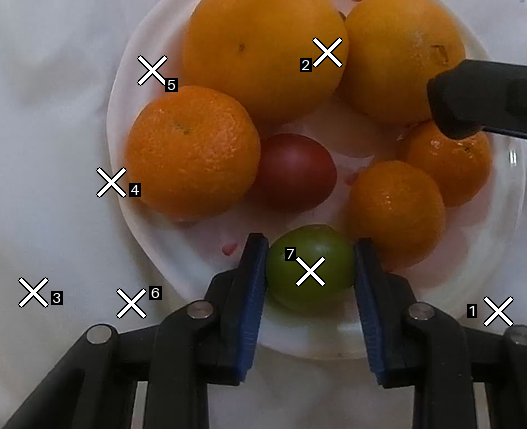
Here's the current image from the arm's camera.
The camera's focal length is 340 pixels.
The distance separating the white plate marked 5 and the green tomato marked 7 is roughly four inches.
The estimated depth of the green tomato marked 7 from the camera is four inches.
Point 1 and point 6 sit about seven inches from each other.
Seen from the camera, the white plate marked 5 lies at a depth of five inches.
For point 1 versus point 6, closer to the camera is point 6.
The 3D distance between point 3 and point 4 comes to two inches.
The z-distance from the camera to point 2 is four inches.
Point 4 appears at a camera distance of five inches.
